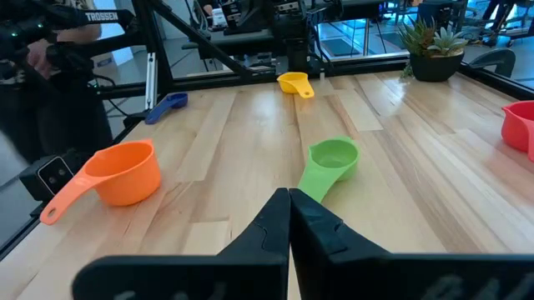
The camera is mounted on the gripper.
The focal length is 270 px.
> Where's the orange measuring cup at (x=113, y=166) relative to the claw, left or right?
Left
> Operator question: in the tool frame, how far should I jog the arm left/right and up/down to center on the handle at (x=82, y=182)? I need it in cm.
Left 21.8 cm; down 8.5 cm
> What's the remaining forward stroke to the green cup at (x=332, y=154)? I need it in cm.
22.9 cm
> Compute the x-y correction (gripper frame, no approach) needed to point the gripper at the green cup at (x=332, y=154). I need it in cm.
Right 7.5 cm; down 7.0 cm
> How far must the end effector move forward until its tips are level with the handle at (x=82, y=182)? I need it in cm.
17.7 cm
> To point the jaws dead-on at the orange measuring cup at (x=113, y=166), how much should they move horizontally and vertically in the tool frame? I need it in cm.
Left 21.8 cm; down 9.4 cm
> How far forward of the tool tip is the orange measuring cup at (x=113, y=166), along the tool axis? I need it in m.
0.245 m
